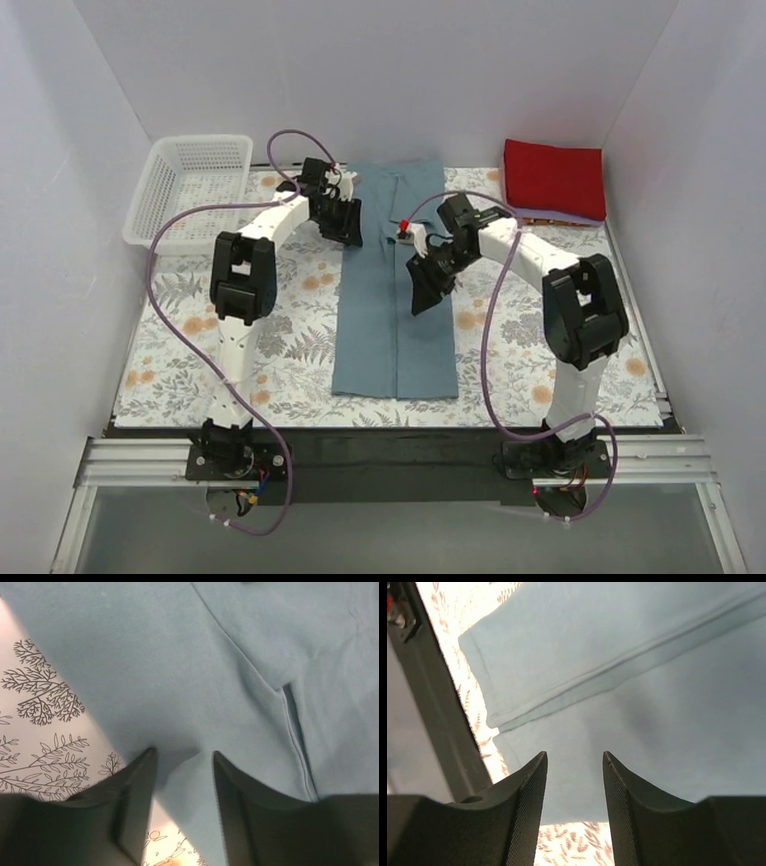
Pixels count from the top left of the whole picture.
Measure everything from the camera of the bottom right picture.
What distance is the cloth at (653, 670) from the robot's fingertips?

0.094m

